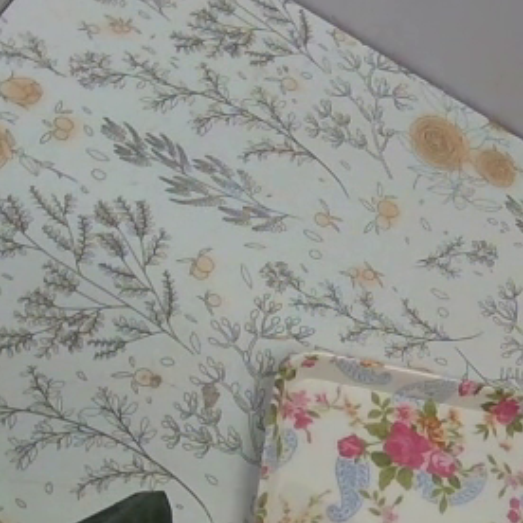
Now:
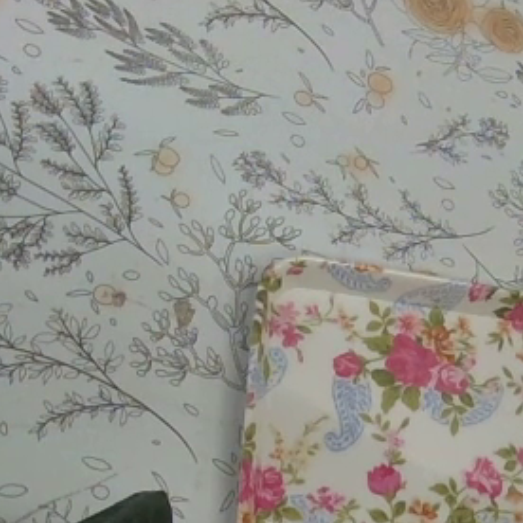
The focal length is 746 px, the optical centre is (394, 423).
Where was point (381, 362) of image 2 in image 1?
[380, 446]
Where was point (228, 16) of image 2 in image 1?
[262, 151]
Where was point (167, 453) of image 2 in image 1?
[188, 517]
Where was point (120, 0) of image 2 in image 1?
[173, 137]
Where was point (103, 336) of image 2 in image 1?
[139, 412]
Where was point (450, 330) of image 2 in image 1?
[441, 420]
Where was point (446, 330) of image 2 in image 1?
[438, 420]
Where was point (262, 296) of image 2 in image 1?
[279, 384]
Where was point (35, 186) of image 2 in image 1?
[92, 284]
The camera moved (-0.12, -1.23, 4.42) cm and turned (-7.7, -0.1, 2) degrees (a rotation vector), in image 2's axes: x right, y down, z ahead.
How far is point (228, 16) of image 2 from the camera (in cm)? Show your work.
In image 1: (262, 151)
Lens distortion: too large to triangulate
Depth by eye: about 34.8 cm
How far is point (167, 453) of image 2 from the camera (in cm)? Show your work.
In image 1: (188, 517)
Lens distortion: small
Without the rotation = (188, 517) rotated by (7.7, 0.1, -2) degrees = (193, 423)
Parallax in y = 423 - 453 = -30 px
Pixels from centre = 423 - 423 = 0 px
Depth = (focal length * move down - pixels from centre * move ahead) / parallax = (746 * (-1.23) - 0 * 4.42) / (-30) = (-917.58 - 0) / (-30) = -917.58 / (-30) = 30.6 cm
